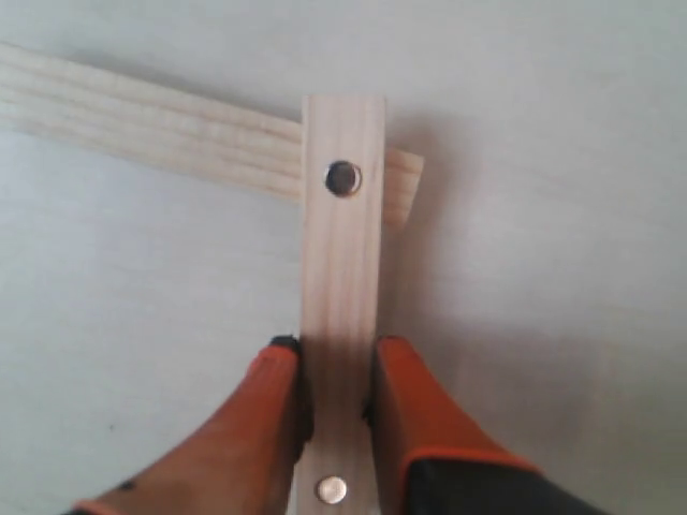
depth at the spot at pixel (x=135, y=116) (centimetres):
11.7
estimated depth of the spot at pixel (x=322, y=163) (centimetres):
10.3
measured depth of the spot at pixel (x=366, y=297) (centimetres):
10.7
the spot at pixel (x=225, y=222) distance to camera (centimetres):
13.7
Distance (the spot at pixel (x=54, y=119), the spot at pixel (x=135, y=116)) (centimetres):
1.8
the spot at pixel (x=663, y=64) depth from viewpoint (centimetres):
13.0
distance from camera to the spot at pixel (x=54, y=119) (centimetres):
11.8
the spot at pixel (x=456, y=104) depth (from camera) (centimetres):
13.3
